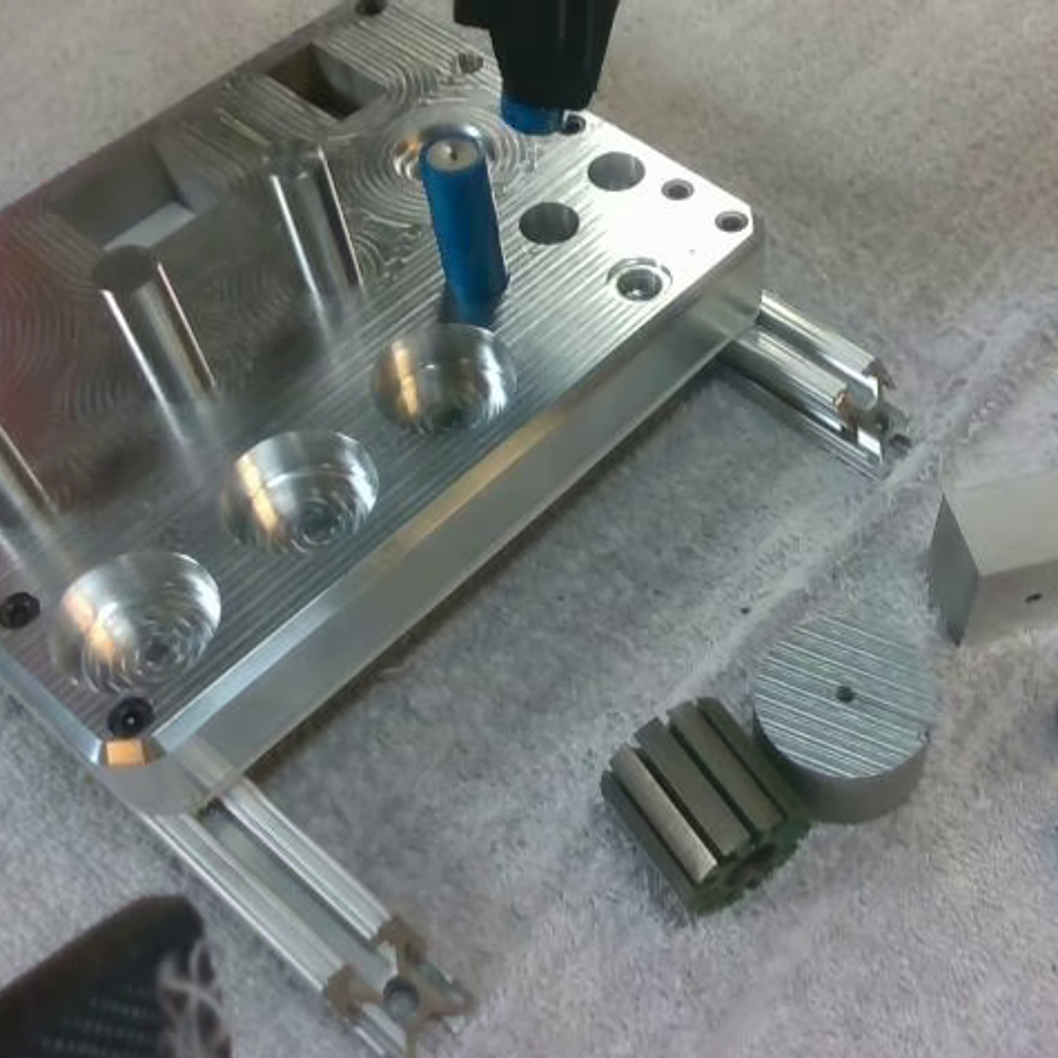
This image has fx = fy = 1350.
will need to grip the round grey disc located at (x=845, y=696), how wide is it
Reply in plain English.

The width across the round grey disc located at (x=845, y=696) works out to 4.4 centimeters.

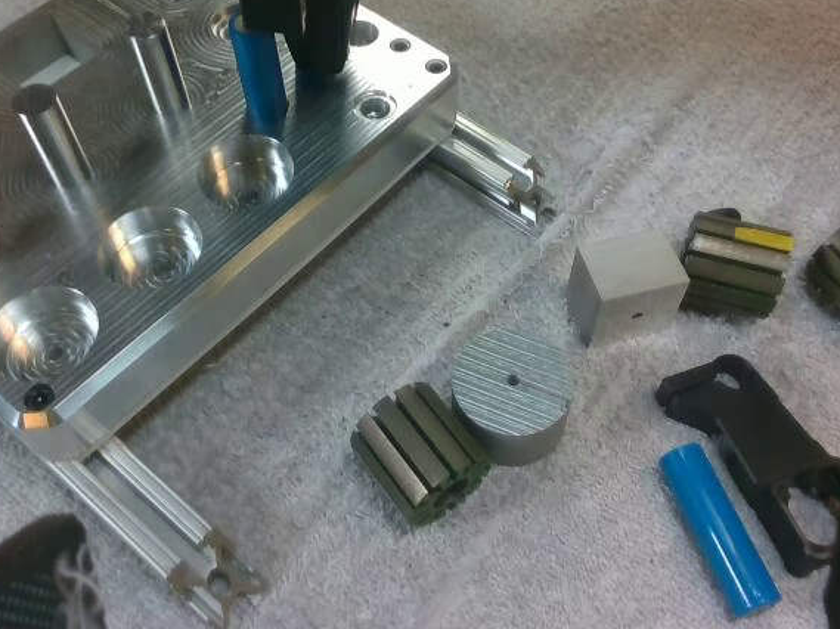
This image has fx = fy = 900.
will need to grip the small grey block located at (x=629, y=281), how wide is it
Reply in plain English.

The width across the small grey block located at (x=629, y=281) works out to 5.1 centimeters.

